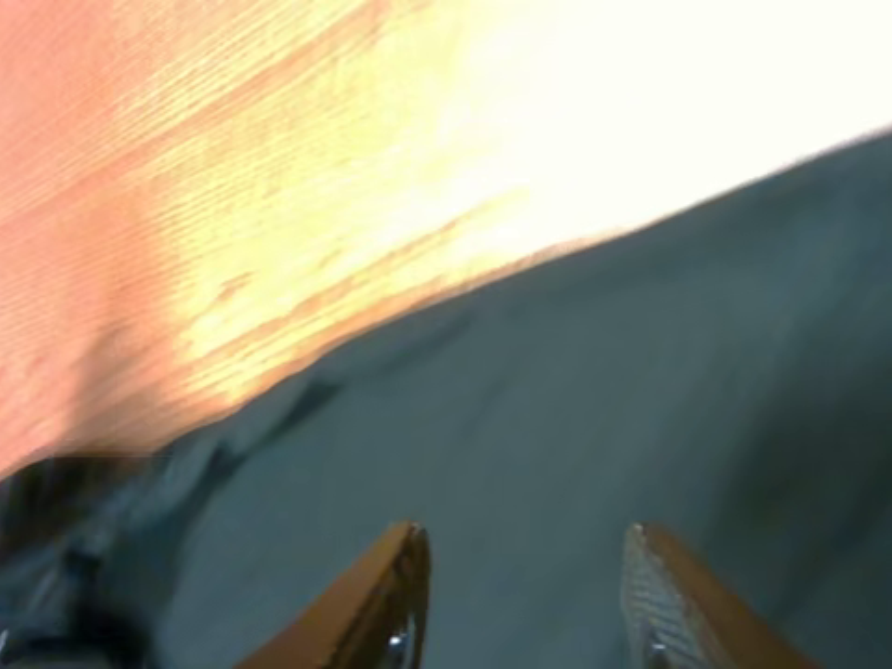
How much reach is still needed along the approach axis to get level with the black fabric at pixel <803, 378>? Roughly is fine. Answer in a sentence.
In the gripper's forward direction, the gap from the tips to the black fabric at pixel <803, 378> measures 0.10 m.

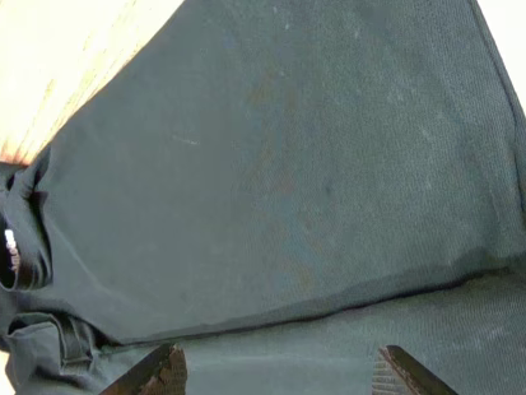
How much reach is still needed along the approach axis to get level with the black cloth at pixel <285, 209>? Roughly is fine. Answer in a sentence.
In the gripper's forward direction, the gap from the tips to the black cloth at pixel <285, 209> measures 0.17 m.

